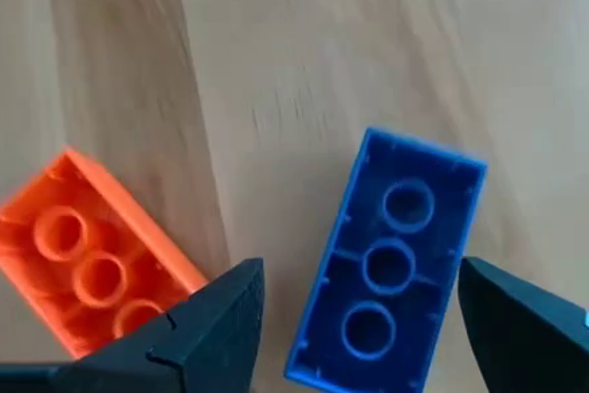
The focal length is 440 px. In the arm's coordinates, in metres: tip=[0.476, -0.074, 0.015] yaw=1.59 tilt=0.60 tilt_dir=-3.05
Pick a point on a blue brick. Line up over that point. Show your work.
Blue brick: pixel (387, 274)
Going straight down, the gripper lands at: (367, 273)
Offset right in the picture ≈ 0.005 m
Offset up in the picture ≈ 0.000 m
Picture right, in the arm's axes = (cos(yaw), sin(yaw)) = (cos(1.59), sin(1.59)) = (-0.019, 1.000)
Picture up, in the arm's axes = (-sin(yaw), cos(yaw)) = (-1.000, -0.019)
Move = offset right × picture right + offset up × picture up = 0.005 × (-0.019, 1.000) + 0.000 × (-1.000, -0.019) = (0.000, 0.005) m
New position = tip + move = (0.476, -0.074) + (0.000, 0.005) = (0.476, -0.069) m
Distance to move = √(0.000² + 0.005²) = 0.005 m
Lined up before moving (within 0.02 m)? 0.005 < 0.02, so yes
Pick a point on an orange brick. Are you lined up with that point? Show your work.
Orange brick: pixel (89, 267)
Going straight down, the gripper lands at: (367, 273)
Offset right in the picture ≈ -0.070 m
Offset up in the picture ≈ 0.000 m
Picture right, in the arm's axes = (cos(yaw), sin(yaw)) = (cos(1.59), sin(1.59)) = (-0.019, 1.000)
Picture up, in the arm's axes = (-sin(yaw), cos(yaw)) = (-1.000, -0.019)
Move = offset right × picture right + offset up × picture up = -0.070 × (-0.019, 1.000) + 0.000 × (-1.000, -0.019) = (0.001, -0.070) m
New position = tip + move = (0.476, -0.074) + (0.001, -0.070) = (0.477, -0.144) m
Distance to move = √(0.001² + (-0.070)²) = 0.070 m
Lined up (within 0.02 m)? 0.070 ≥ 0.02, so no
